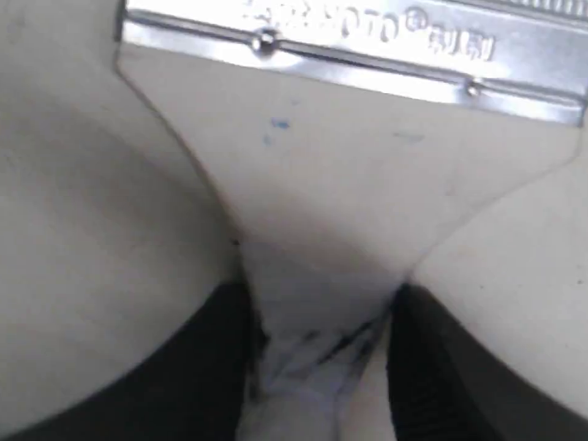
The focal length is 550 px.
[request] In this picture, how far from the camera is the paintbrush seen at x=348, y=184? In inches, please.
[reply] Approximately 4.1 inches.
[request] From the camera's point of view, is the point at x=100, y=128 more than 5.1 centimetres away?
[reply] Yes.
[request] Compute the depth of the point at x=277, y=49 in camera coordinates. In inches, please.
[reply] Approximately 3.8 inches.
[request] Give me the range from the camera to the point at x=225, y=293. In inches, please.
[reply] Approximately 4.4 inches.
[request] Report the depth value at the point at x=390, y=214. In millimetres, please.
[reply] Approximately 107 millimetres.
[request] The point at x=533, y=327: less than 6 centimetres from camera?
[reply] No.
